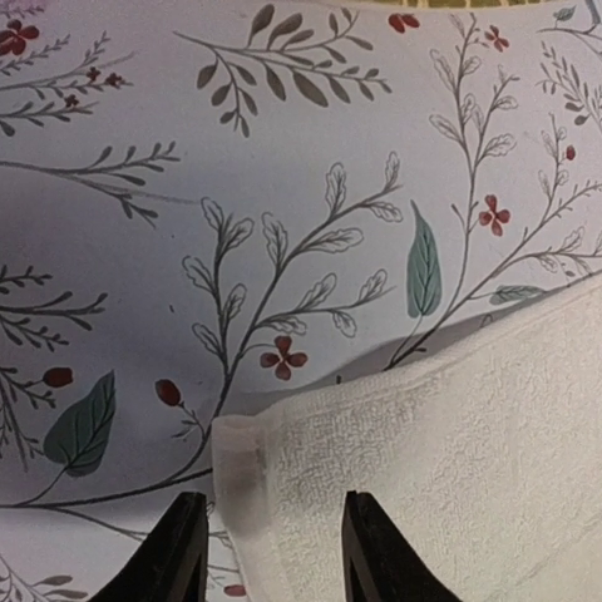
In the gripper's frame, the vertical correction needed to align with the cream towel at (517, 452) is 2.6 cm down.
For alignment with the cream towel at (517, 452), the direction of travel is right.
